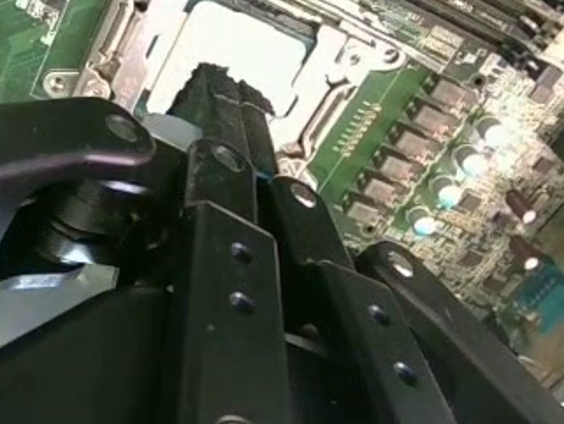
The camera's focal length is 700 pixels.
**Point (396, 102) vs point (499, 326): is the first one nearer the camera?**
yes

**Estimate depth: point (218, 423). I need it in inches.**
The camera is 2.6 in from point (218, 423).

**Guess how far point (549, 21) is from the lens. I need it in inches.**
Its depth is about 8.7 in.

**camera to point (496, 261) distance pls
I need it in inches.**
Looks like 11.3 in.

